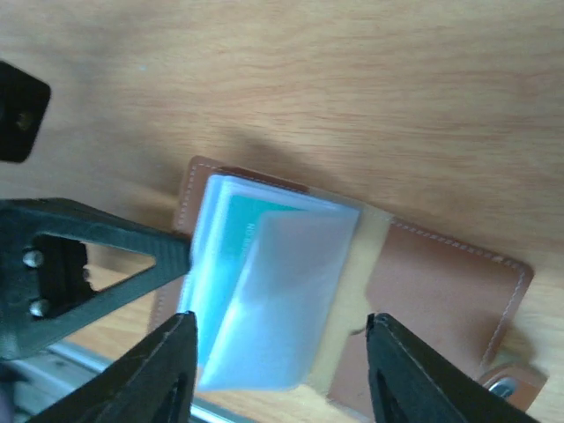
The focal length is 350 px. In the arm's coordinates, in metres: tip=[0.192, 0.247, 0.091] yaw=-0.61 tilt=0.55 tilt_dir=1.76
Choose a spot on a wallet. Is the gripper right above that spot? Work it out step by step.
Wallet: pixel (453, 291)
Where the gripper would land: (349, 265)
Gap right in the image ≈ 0.047 m
Gap up in the image ≈ -0.008 m
Image right, in the arm's axes = (cos(yaw), sin(yaw)) = (cos(-0.61), sin(-0.61)) = (0.820, -0.573)
Image up, in the arm's axes = (-sin(yaw), cos(yaw)) = (0.573, 0.820)
Move = gap right × image right + gap up × image up = 0.047 × (0.820, -0.573) + (-0.008) × (0.573, 0.820) = (0.034, -0.033) m
Goal = tip + move = (0.192, 0.247) + (0.034, -0.033) = (0.226, 0.214) m
Length of the move = √(0.034² + (-0.033)²) = 0.047 m
Lined up (within 0.02 m)? 0.047 ≥ 0.02, so no
